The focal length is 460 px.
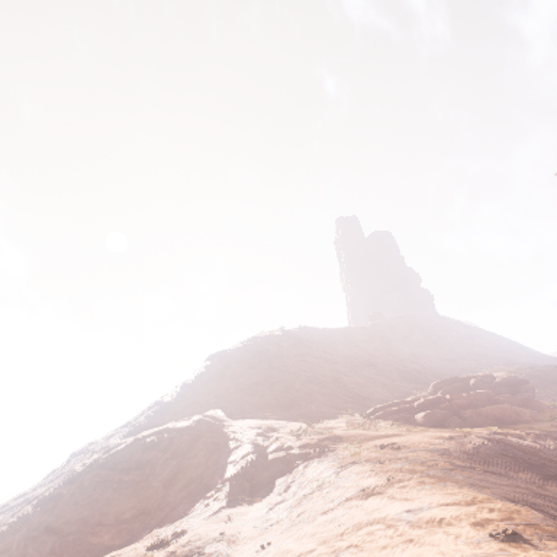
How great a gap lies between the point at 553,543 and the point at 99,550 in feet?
79.1

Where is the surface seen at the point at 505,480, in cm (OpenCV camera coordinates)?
(872, 781, 1620)

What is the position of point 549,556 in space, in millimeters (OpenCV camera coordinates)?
(6212, 6398, 9370)

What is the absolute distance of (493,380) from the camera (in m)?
36.9

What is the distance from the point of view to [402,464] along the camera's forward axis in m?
18.1

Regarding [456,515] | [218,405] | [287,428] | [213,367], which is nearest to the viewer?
[456,515]

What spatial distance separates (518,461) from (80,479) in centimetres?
2665

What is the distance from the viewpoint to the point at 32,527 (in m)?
27.1

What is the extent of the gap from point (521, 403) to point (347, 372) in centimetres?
2089

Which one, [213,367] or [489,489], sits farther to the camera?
[213,367]

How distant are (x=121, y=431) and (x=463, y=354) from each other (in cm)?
5068

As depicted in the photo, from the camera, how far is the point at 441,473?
54.0ft

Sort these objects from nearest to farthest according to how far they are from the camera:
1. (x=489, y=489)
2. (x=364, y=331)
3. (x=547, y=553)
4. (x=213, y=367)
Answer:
(x=547, y=553) → (x=489, y=489) → (x=213, y=367) → (x=364, y=331)

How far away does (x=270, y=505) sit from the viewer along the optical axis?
20.0 m

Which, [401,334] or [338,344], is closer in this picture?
[338,344]

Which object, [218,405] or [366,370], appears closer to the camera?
[218,405]

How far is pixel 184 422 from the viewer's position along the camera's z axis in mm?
32165

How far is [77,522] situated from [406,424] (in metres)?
21.3

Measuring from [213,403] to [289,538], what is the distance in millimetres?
26712

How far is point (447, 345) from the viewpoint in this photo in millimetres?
72671

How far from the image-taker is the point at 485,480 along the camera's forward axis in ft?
52.3

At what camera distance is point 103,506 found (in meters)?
27.5

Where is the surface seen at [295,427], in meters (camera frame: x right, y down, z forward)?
(1.22, 10.62, 31.39)
